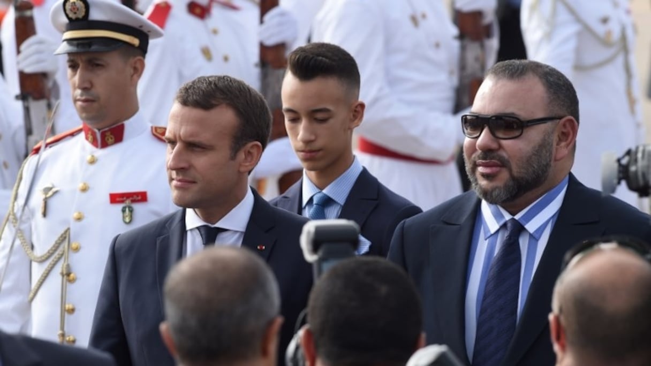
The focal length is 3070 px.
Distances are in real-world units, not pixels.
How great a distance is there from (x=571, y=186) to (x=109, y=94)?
2.72 m

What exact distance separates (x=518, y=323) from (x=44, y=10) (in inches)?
340

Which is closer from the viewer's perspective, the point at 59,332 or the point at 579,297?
the point at 579,297

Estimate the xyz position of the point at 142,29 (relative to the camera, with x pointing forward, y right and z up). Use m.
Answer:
(12.03, -0.72, 0.60)

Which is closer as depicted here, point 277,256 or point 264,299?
point 264,299

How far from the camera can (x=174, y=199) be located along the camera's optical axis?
9531mm

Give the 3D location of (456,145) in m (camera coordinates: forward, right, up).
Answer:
(16.31, 0.70, 0.20)

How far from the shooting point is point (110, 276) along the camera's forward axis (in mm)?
9672

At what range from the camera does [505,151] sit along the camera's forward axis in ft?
30.6

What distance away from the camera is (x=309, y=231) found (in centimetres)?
697

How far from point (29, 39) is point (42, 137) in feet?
2.17

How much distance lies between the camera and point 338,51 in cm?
1173

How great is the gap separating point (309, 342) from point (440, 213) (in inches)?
112

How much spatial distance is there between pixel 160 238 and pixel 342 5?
6.42 metres

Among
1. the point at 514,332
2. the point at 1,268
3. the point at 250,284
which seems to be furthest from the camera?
the point at 1,268

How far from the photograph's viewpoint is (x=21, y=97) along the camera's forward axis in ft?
49.2

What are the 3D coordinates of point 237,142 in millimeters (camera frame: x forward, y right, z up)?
(9789, -281, 129)

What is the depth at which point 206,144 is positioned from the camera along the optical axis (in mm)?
9664

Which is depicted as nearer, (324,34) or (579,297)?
(579,297)

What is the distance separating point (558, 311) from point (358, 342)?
0.59 m

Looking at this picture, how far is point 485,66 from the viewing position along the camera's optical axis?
17187mm

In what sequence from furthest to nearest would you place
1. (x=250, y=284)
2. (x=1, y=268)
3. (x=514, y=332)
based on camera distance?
(x=1, y=268), (x=514, y=332), (x=250, y=284)

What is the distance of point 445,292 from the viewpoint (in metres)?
9.13
